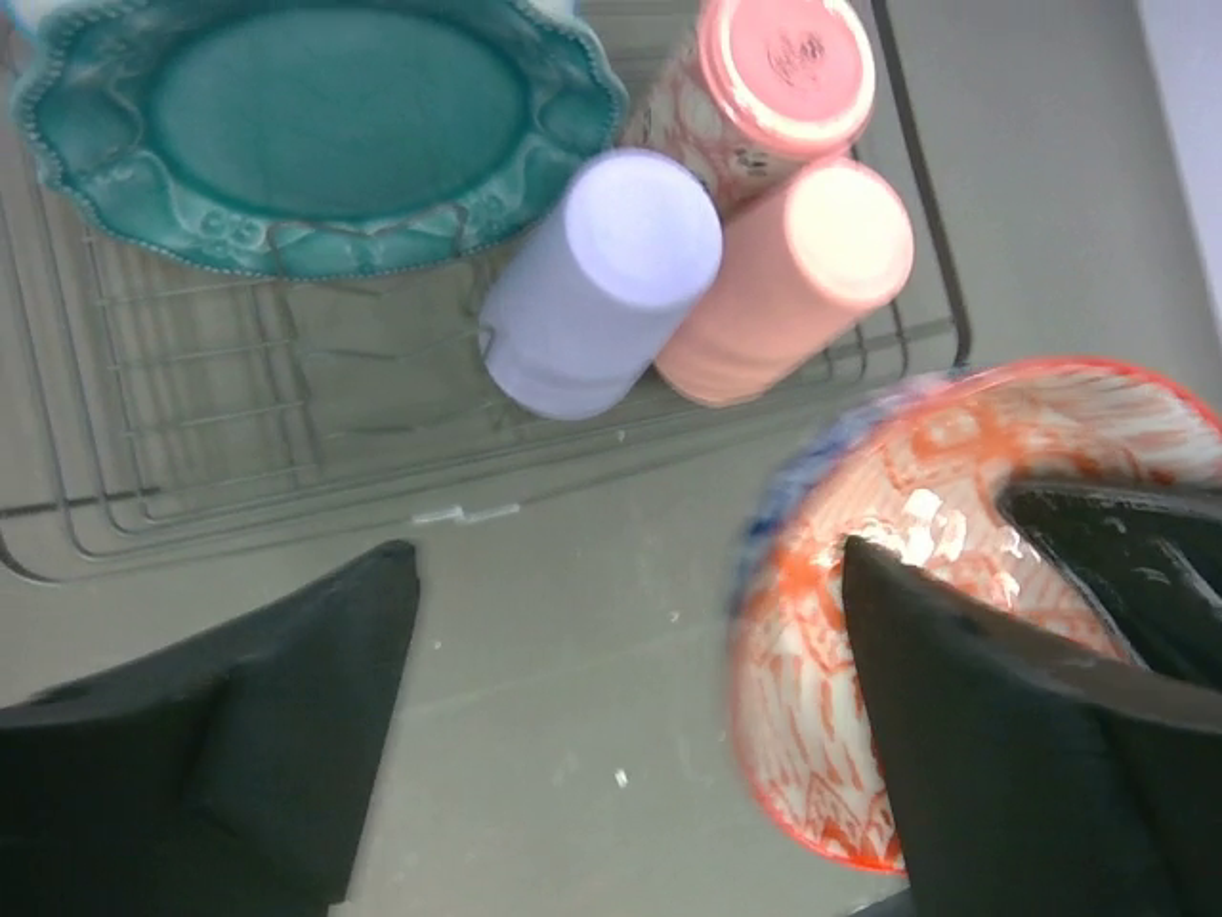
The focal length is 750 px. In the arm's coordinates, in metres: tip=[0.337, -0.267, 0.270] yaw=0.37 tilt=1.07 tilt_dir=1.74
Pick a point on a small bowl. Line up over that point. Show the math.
Small bowl: at (919, 486)
Going straight down, the gripper lands at: (464, 574)
Gap right in the picture ~ 0.078 m
Gap up in the picture ~ 0.018 m
Picture right, in the arm's axes = (cos(yaw), sin(yaw)) = (cos(0.37), sin(0.37)) = (0.932, 0.362)
Picture up, in the arm's axes = (-sin(yaw), cos(yaw)) = (-0.362, 0.932)
Move = gap right * picture right + gap up * picture up = 0.078 * (0.932, 0.362) + 0.018 * (-0.362, 0.932) = (0.066, 0.045) m
Target = tip + move = (0.337, -0.267) + (0.066, 0.045) = (0.403, -0.222) m
Length of the move = sqrt(0.066**2 + 0.045**2) = 0.080 m
Lined up to begin with (within 0.02 m)? 0.080 >= 0.02, so no
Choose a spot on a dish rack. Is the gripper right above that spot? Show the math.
Dish rack: at (201, 411)
Going straight down, the gripper lands at: (464, 574)
Gap right in the picture ~ -0.127 m
Gap up in the picture ~ 0.076 m
Picture right, in the arm's axes = (cos(yaw), sin(yaw)) = (cos(0.37), sin(0.37)) = (0.932, 0.362)
Picture up, in the arm's axes = (-sin(yaw), cos(yaw)) = (-0.362, 0.932)
Move = gap right * picture right + gap up * picture up = -0.127 * (0.932, 0.362) + 0.076 * (-0.362, 0.932) = (-0.146, 0.025) m
Target = tip + move = (0.337, -0.267) + (-0.146, 0.025) = (0.191, -0.242) m
Length of the move = sqrt((-0.146)**2 + 0.025**2) = 0.148 m
Lined up (within 0.02 m)? 0.148 >= 0.02, so no
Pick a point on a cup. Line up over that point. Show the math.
Cup: at (604, 281)
Going straight down, the gripper lands at: (464, 574)
Gap right in the picture ~ 0.025 m
Gap up in the picture ~ 0.099 m
Picture right, in the arm's axes = (cos(yaw), sin(yaw)) = (cos(0.37), sin(0.37)) = (0.932, 0.362)
Picture up, in the arm's axes = (-sin(yaw), cos(yaw)) = (-0.362, 0.932)
Move = gap right * picture right + gap up * picture up = 0.025 * (0.932, 0.362) + 0.099 * (-0.362, 0.932) = (-0.013, 0.101) m
Target = tip + move = (0.337, -0.267) + (-0.013, 0.101) = (0.324, -0.166) m
Length of the move = sqrt((-0.013)**2 + 0.101**2) = 0.102 m
Lined up to begin with (within 0.02 m)? 0.102 >= 0.02, so no
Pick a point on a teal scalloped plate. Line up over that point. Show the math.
Teal scalloped plate: at (256, 138)
Going straight down, the gripper lands at: (464, 574)
Gap right in the picture ~ -0.096 m
Gap up in the picture ~ 0.157 m
Picture right, in the arm's axes = (cos(yaw), sin(yaw)) = (cos(0.37), sin(0.37)) = (0.932, 0.362)
Picture up, in the arm's axes = (-sin(yaw), cos(yaw)) = (-0.362, 0.932)
Move = gap right * picture right + gap up * picture up = -0.096 * (0.932, 0.362) + 0.157 * (-0.362, 0.932) = (-0.146, 0.112) m
Target = tip + move = (0.337, -0.267) + (-0.146, 0.112) = (0.191, -0.155) m
Length of the move = sqrt((-0.146)**2 + 0.112**2) = 0.184 m
Lined up to begin with (within 0.02 m)? 0.184 >= 0.02, so no
